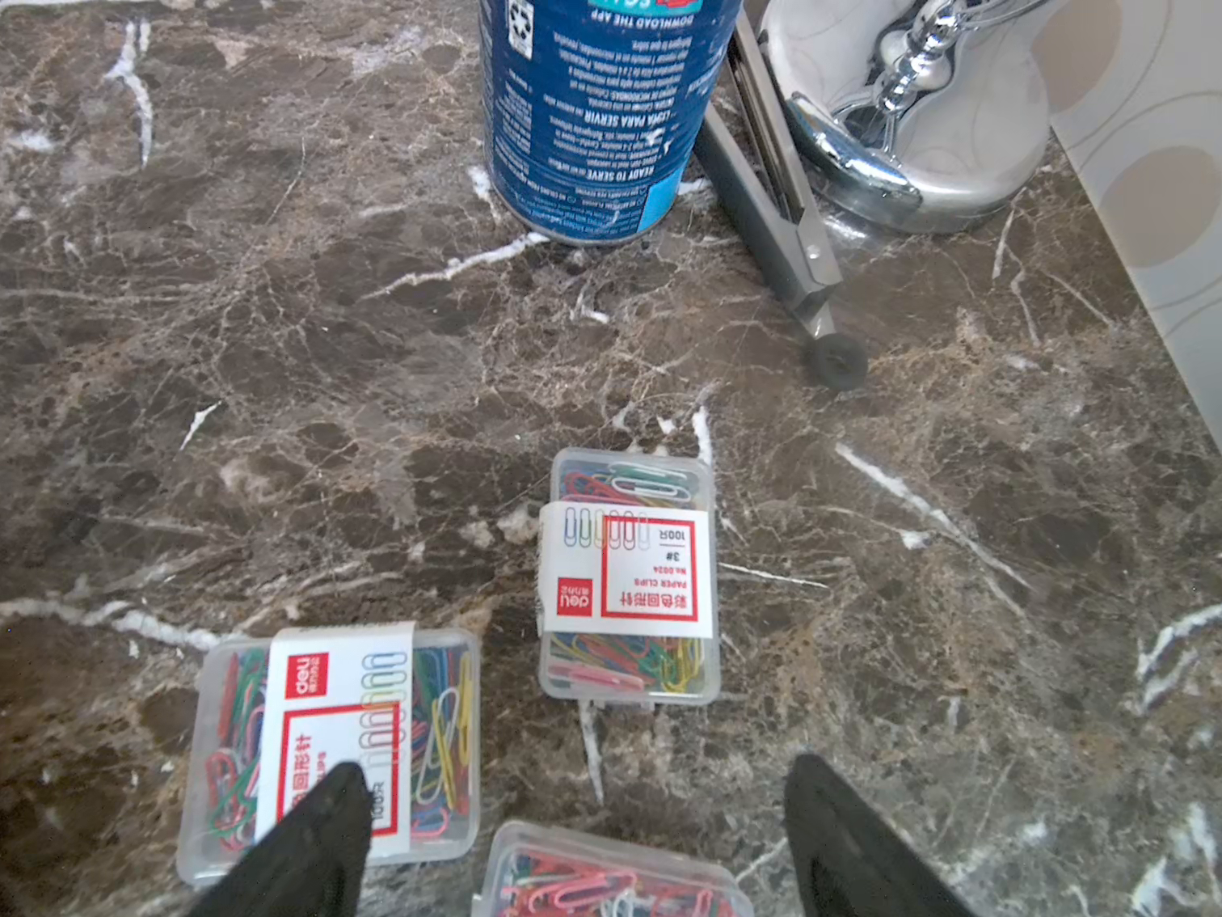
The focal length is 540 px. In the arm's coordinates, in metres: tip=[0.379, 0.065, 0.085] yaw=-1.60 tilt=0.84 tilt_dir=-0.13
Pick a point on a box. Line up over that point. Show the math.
Box: pixel (610, 899)
Spot straight below the gripper: (552, 756)
Gap right in the image ≈ 0.014 m
Gap up in the image ≈ -0.030 m
Image right, in the arm's axes = (cos(yaw), sin(yaw)) = (cos(-1.60), sin(-1.60)) = (-0.029, -1.000)
Image up, in the arm's axes = (-sin(yaw), cos(yaw)) = (1.000, -0.029)
Move = gap right × image right + gap up × image up = 0.014 × (-0.029, -1.000) + (-0.030) × (1.000, -0.029) = (-0.030, -0.013) m
Goal = tip + move = (0.379, 0.065) + (-0.030, -0.013) = (0.349, 0.052) m
Length of the move = √((-0.030)² + (-0.013)²) = 0.033 m
Lined up before moving (within 0.02 m)? 0.033 ≥ 0.02, so no
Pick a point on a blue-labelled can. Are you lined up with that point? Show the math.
Blue-labelled can: pixel (601, 107)
Spot straight below the gripper: (552, 756)
Gap right in the image ≈ 0.006 m
Gap up in the image ≈ 0.174 m
Image right, in the arm's axes = (cos(yaw), sin(yaw)) = (cos(-1.60), sin(-1.60)) = (-0.029, -1.000)
Image up, in the arm's axes = (-sin(yaw), cos(yaw)) = (1.000, -0.029)
Move = gap right × image right + gap up × image up = 0.006 × (-0.029, -1.000) + 0.174 × (1.000, -0.029) = (0.174, -0.011) m
Goal = tip + move = (0.379, 0.065) + (0.174, -0.011) = (0.553, 0.054) m
Length of the move = √(0.174² + (-0.011)²) = 0.174 m
Lined up (within 0.02 m)? 0.174 ≥ 0.02, so no
